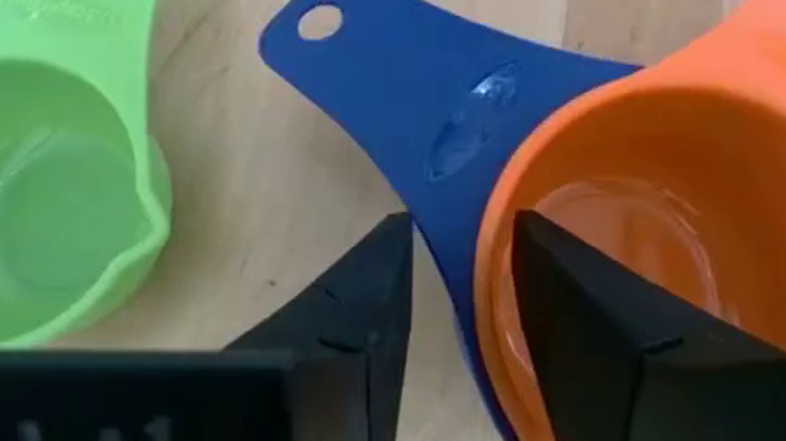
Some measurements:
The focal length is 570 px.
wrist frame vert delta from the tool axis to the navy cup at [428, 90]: 0.028 m up.
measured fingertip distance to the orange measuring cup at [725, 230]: 0.065 m.
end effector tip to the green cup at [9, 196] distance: 0.116 m.
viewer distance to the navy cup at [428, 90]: 0.111 m.
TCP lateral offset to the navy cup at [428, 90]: 0.007 m left.
